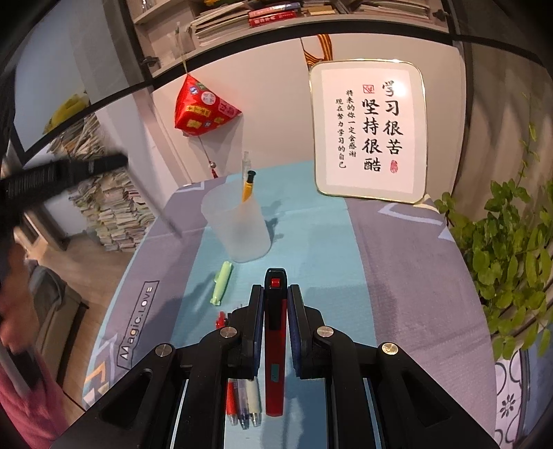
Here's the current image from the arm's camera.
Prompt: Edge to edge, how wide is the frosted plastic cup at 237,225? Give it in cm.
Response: 6.7 cm

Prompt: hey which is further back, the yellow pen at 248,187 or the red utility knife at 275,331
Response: the yellow pen

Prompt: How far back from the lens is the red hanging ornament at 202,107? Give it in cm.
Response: 47.1 cm

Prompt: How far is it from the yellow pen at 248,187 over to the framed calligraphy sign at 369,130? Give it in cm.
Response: 21.7 cm

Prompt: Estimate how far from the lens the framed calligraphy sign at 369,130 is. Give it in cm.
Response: 28.4 cm

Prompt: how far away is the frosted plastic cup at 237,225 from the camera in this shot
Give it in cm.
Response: 25.4 cm

